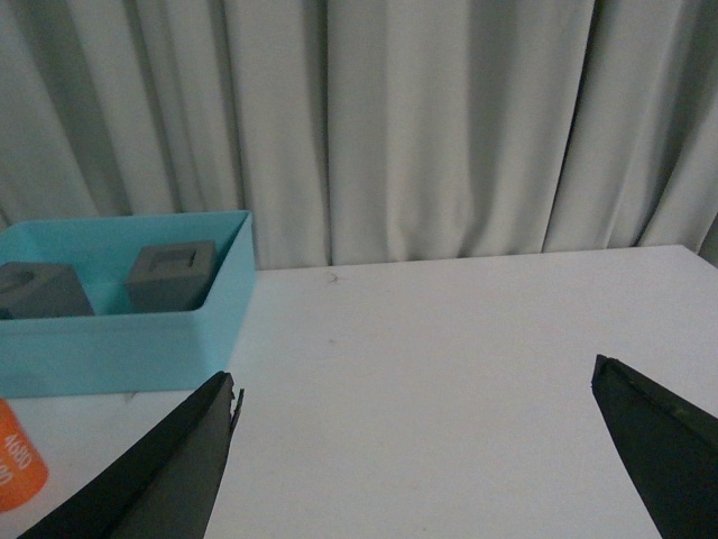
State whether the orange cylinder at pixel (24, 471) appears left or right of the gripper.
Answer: left
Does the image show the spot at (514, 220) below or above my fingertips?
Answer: above
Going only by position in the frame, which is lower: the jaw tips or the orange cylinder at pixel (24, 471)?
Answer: the orange cylinder at pixel (24, 471)
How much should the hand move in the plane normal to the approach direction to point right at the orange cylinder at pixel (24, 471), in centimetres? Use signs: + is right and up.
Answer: (-27.4, -24.1)
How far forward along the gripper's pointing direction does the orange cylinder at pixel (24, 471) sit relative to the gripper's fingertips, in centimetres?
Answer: 14.9
